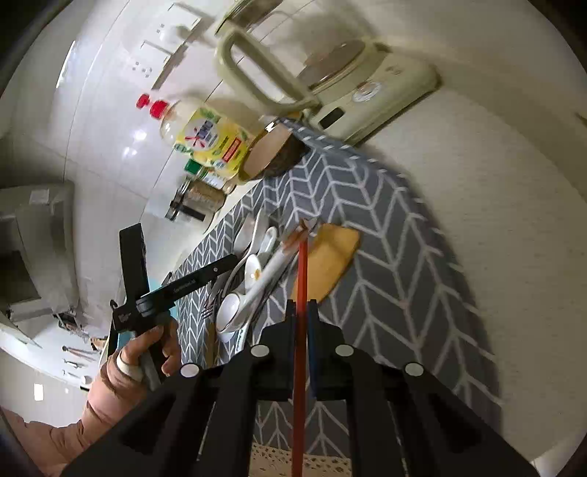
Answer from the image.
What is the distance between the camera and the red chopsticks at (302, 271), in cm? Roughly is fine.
About 14 cm from the camera.

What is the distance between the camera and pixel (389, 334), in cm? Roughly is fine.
About 14 cm from the camera.

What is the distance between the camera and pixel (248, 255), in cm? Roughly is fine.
About 27 cm from the camera.

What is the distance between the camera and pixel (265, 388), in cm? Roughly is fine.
About 6 cm from the camera.

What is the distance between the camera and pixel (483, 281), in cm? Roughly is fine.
About 10 cm from the camera.

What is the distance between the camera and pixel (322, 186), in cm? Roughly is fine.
About 24 cm from the camera.

